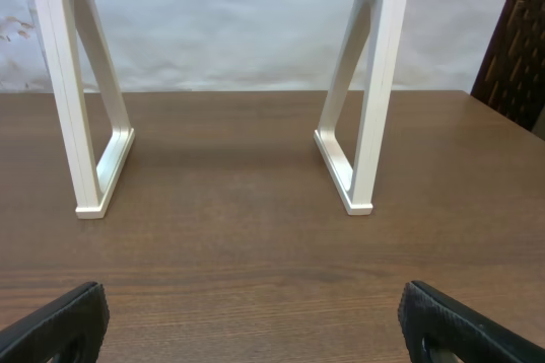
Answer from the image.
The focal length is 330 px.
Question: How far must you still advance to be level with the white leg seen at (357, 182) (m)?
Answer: Only counting the approach direction, the white leg seen at (357, 182) is forward of the fingertip plane by 0.241 m.

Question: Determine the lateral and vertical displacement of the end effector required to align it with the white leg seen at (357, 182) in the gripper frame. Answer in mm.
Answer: To center the white leg seen at (357, 182) on the tool axis, the gripper moves 107 mm right and 91 mm down.

